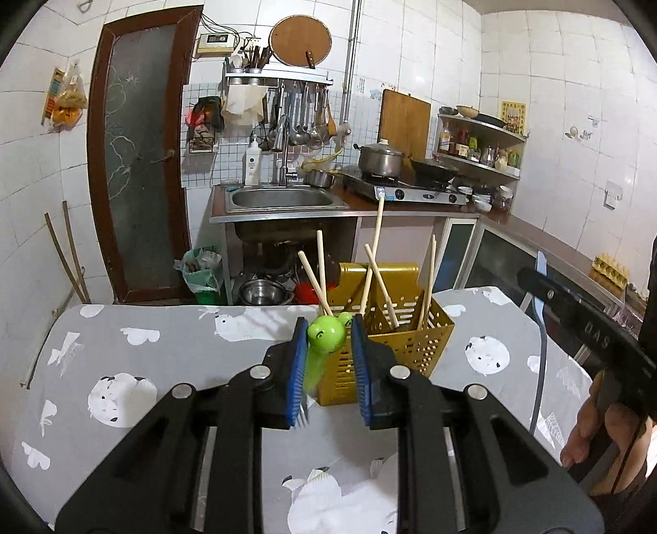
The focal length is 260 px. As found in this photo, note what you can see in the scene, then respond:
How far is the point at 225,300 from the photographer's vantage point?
3.926 feet

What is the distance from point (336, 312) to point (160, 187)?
1387 millimetres

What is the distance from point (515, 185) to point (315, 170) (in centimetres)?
158.5

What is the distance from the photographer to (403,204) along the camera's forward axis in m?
1.23

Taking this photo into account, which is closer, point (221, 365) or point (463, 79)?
point (221, 365)

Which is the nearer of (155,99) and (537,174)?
(155,99)

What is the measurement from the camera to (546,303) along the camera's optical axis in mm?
139

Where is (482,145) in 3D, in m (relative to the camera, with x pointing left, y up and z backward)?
(-1.222, 0.962, -1.602)

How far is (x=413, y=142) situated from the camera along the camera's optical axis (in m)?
1.61

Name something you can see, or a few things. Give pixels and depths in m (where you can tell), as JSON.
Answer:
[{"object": "green frog-handled fork", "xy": [325, 339], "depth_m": 0.116}, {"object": "brown door", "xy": [142, 163], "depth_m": 1.068}, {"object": "yellow perforated utensil basket", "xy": [406, 345], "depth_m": 0.269}, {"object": "table", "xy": [142, 362], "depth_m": 0.293}, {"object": "steel sink", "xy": [283, 200]}]

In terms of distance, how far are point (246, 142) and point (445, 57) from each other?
1.69m

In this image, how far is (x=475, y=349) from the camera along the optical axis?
0.40 m

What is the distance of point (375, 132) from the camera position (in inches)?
59.04

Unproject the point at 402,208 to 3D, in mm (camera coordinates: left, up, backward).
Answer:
(-360, 286, -1191)

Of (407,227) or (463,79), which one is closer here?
(407,227)

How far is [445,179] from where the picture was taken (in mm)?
1388

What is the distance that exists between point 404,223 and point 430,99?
3.667ft

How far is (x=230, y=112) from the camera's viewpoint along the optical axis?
99.8 cm
